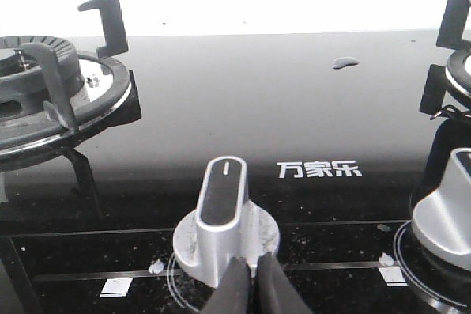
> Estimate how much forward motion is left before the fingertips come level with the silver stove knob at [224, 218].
approx. 20 millimetres
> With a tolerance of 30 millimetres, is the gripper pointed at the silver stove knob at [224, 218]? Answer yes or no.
yes
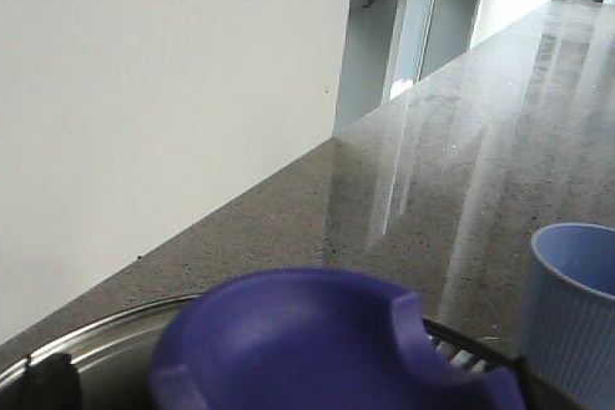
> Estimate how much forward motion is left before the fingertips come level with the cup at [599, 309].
approx. 182 millimetres
